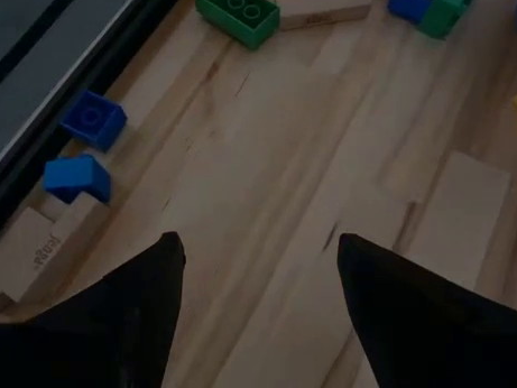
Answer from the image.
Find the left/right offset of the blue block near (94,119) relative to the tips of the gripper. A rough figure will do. It comes to 0.11 m left.
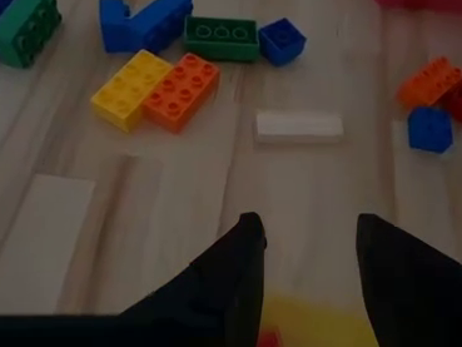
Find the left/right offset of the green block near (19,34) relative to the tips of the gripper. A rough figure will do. It comes to 0.21 m left.
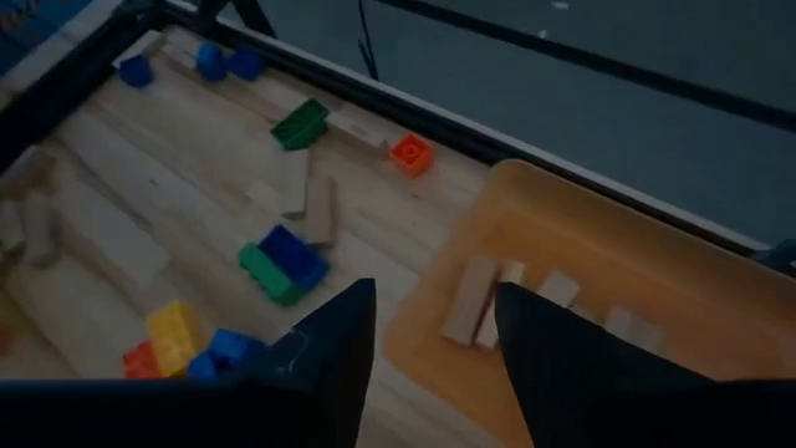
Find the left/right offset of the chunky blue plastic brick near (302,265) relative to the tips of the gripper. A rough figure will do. It comes to 0.10 m left.
